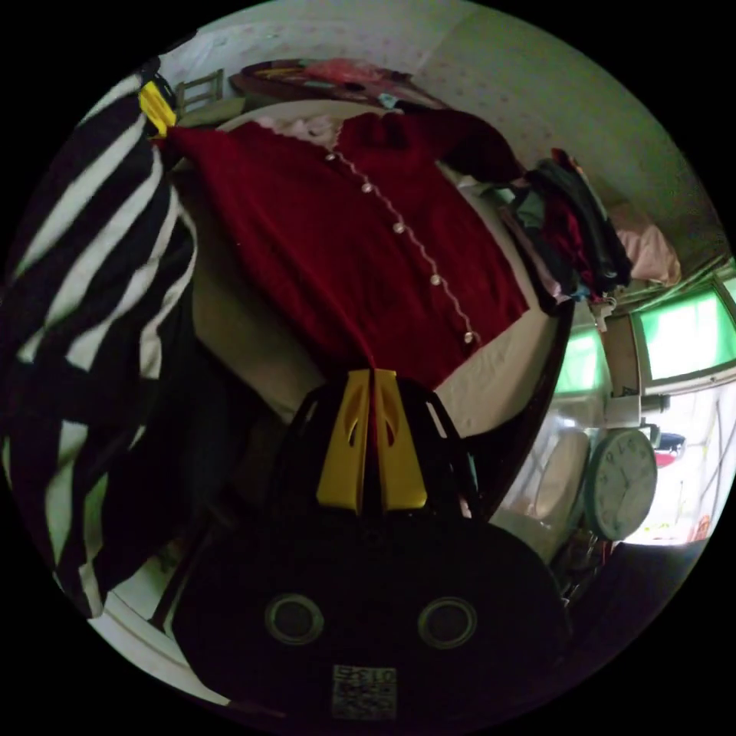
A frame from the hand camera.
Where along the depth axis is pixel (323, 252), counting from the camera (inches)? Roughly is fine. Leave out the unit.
12

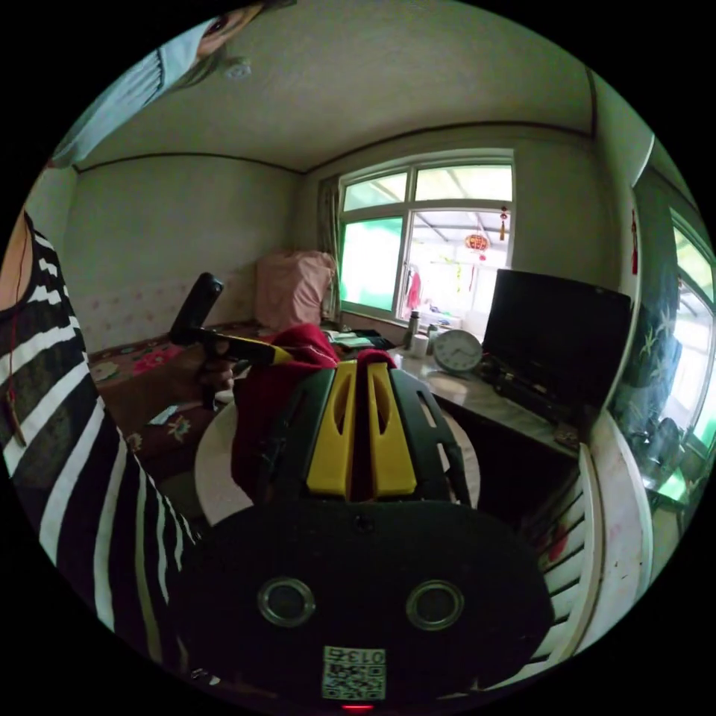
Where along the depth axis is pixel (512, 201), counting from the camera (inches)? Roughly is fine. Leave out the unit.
50

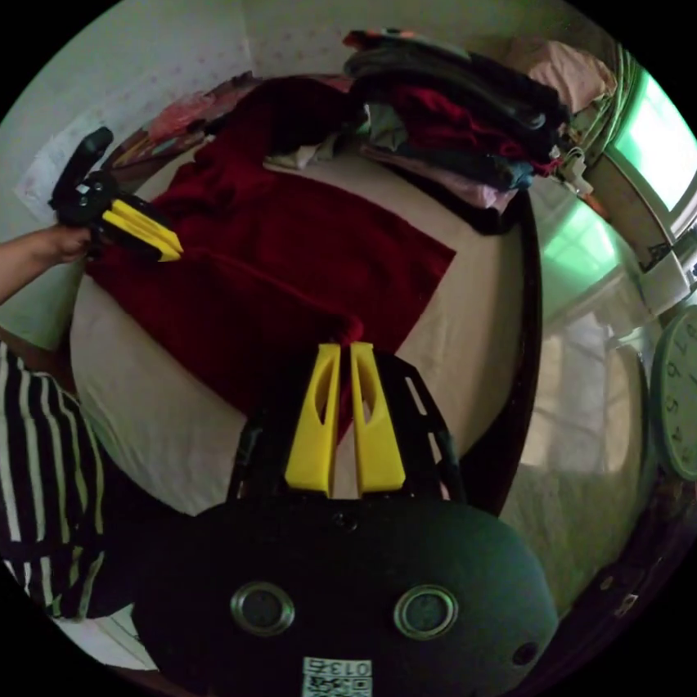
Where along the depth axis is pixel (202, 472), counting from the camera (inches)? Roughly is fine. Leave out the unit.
11

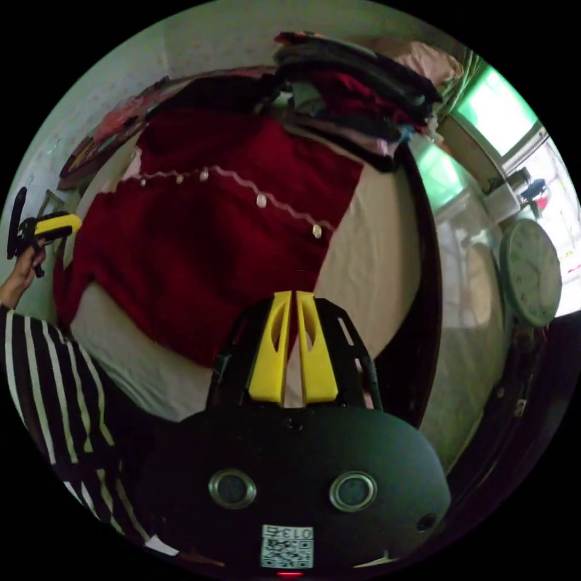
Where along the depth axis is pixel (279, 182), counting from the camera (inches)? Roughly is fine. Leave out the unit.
13

